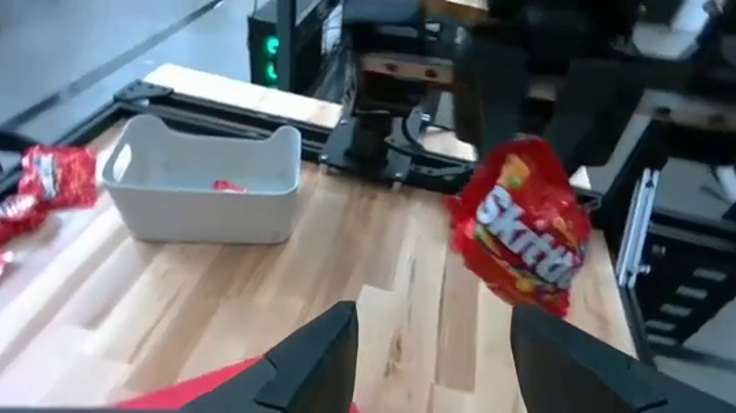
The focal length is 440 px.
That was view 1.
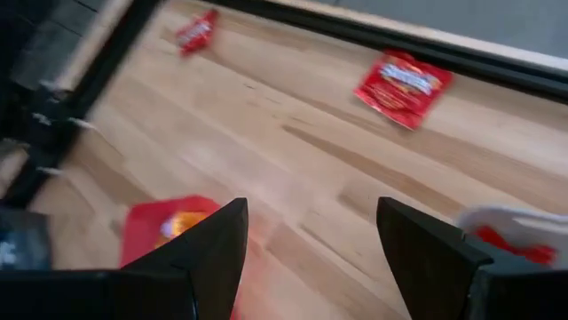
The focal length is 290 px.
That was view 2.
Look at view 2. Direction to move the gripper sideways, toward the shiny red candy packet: right.
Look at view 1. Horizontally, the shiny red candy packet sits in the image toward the right.
